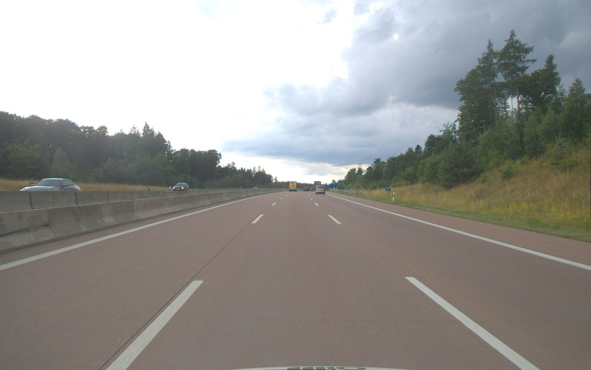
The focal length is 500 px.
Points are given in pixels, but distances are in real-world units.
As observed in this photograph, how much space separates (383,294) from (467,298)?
45.2 inches

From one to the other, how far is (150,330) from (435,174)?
170 feet

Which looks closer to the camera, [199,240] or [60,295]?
[60,295]

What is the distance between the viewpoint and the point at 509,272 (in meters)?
8.97

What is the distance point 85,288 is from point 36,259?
3392mm

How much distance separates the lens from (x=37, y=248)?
1168 centimetres

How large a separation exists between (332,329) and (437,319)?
1294mm

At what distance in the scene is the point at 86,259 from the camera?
991 centimetres

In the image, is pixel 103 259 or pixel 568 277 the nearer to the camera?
pixel 568 277

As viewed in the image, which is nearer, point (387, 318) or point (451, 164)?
point (387, 318)

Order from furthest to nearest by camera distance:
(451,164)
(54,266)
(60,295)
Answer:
(451,164)
(54,266)
(60,295)

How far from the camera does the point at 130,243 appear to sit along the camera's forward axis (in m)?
12.7

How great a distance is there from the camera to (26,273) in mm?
8304

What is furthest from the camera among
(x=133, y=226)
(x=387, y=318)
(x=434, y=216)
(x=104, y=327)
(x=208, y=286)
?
(x=434, y=216)

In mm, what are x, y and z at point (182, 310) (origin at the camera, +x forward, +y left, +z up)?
(6065, 1442, -1489)

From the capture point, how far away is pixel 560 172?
30.3 metres

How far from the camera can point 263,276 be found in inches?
330

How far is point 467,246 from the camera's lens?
13087mm

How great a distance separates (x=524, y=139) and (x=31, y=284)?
2053 inches

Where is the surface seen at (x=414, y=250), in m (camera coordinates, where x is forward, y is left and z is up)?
(11.93, -2.73, -1.56)

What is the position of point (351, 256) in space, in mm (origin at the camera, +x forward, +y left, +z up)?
(10850, -1130, -1536)

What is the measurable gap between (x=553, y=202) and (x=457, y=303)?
2259 cm

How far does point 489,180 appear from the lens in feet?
126
